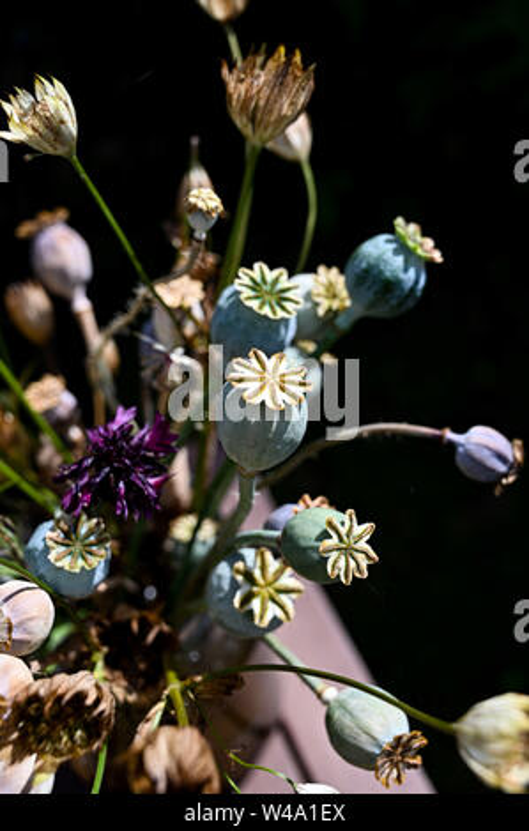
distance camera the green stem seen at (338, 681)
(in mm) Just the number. 485
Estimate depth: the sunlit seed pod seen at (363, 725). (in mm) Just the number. 504
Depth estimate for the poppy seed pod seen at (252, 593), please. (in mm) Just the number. 494
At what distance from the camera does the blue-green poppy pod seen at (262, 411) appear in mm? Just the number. 481
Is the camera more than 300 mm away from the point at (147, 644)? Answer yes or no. yes
